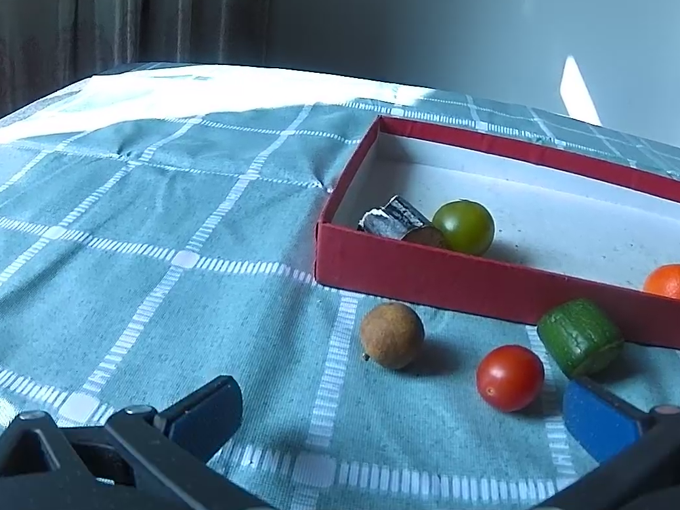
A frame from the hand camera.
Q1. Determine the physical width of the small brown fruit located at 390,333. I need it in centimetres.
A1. 2.5 centimetres.

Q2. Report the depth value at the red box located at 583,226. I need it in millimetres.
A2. 335 millimetres.

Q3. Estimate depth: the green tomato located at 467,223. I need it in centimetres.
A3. 25.1 centimetres.

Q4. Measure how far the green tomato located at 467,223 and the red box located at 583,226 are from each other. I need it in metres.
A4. 0.127 metres.

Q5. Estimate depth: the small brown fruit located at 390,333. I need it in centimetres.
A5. 18.3 centimetres.

